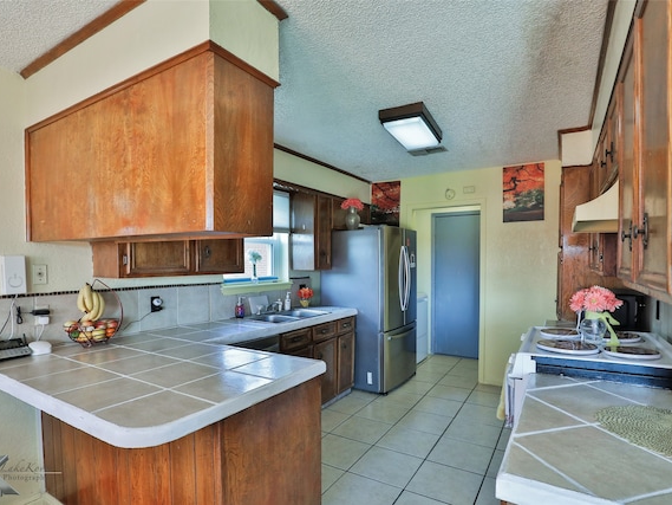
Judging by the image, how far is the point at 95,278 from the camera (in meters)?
2.32

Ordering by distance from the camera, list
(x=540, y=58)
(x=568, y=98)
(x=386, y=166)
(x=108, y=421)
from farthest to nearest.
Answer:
(x=386, y=166), (x=568, y=98), (x=540, y=58), (x=108, y=421)

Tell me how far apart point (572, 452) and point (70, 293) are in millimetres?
2506

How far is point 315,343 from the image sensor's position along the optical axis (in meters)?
3.32

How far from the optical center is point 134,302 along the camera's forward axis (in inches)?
98.3

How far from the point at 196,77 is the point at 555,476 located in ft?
5.33

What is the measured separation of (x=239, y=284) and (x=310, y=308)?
862 mm

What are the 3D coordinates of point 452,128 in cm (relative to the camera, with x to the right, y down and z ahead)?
(92, -97, 290)

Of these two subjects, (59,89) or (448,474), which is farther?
(448,474)

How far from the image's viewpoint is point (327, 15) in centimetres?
155

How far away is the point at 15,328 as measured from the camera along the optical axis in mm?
1972

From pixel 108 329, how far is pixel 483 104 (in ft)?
8.89

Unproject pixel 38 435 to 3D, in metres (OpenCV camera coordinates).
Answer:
(-1.63, 1.00, 2.06)

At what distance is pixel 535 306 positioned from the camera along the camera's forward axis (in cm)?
393

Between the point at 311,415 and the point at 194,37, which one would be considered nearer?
the point at 194,37

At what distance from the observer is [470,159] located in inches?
150

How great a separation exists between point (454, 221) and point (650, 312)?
297 centimetres

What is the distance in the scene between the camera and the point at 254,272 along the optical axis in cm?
358

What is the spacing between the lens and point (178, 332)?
252cm

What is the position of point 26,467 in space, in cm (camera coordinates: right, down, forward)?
(-165, 115, 201)

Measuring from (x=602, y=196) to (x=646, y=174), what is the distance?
60 cm

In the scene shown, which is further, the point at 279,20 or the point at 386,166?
the point at 386,166

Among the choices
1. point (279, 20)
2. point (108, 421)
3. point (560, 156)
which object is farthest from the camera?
point (560, 156)
